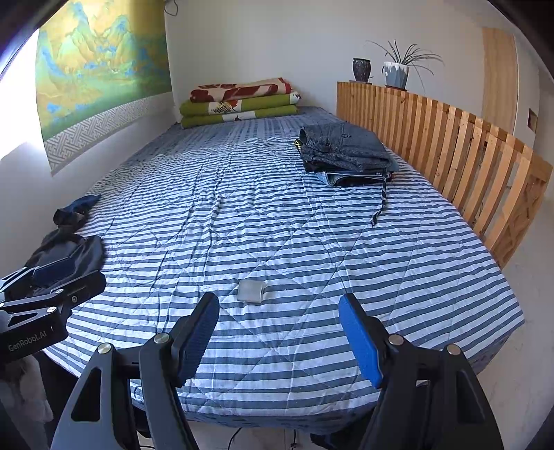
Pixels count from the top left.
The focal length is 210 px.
Query: Taking 12in as the threshold, is the point at [204, 180] beyond it from the camera? Reply YES or NO.
Result: YES.
Query: Taking 90in as the threshold, is the point at [213, 88] beyond it from the camera? Reply YES or NO.
Result: NO.
Query: Taking 3in as the threshold, is the point at [331, 366] beyond it from the camera? Reply YES or NO.
Result: YES.
Query: Taking 33in as the threshold, is the point at [364, 204] beyond it from the camera? Reply YES or NO.
Result: NO.
Query: Taking 1in as the threshold, is the point at [427, 353] beyond it from the camera? Reply YES or NO.
Result: YES.
Query: Taking 33in as the threshold, is the point at [307, 81] beyond it from the camera? Reply YES or NO.
Result: YES.
